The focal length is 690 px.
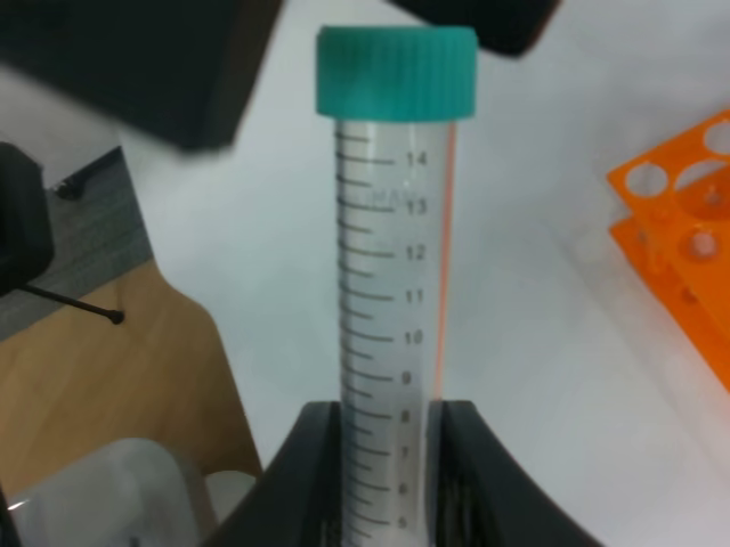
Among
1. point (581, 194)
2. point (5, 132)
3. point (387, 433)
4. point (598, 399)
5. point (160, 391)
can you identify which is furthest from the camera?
point (5, 132)

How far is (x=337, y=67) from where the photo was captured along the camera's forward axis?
8.4cm

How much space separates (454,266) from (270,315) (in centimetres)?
10.8

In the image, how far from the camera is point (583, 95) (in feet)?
1.254

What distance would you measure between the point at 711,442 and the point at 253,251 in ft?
0.847

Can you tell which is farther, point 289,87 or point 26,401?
point 26,401

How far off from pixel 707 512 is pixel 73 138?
1268mm

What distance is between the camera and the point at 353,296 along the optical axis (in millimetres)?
95

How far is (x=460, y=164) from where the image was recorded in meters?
0.391

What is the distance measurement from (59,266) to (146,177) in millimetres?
961

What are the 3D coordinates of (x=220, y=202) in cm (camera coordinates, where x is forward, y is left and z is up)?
(43.8, 9.2, 4.6)

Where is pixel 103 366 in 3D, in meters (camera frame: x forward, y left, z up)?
(1.157, 0.437, -0.152)

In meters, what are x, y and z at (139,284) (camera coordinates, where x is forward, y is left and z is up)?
(1.197, 0.391, -0.017)

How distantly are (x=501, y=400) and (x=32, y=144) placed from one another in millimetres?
1193

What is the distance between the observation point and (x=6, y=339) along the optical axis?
126.4 cm

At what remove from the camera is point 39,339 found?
48.26 inches

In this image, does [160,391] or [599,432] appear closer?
[599,432]

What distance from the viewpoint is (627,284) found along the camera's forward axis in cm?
33.6

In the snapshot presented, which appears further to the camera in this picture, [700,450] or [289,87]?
[289,87]

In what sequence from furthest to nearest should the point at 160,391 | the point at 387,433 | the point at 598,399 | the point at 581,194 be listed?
the point at 160,391, the point at 581,194, the point at 598,399, the point at 387,433

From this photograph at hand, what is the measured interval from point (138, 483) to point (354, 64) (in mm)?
581

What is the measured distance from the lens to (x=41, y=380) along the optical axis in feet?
3.899

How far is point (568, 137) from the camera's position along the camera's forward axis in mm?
376
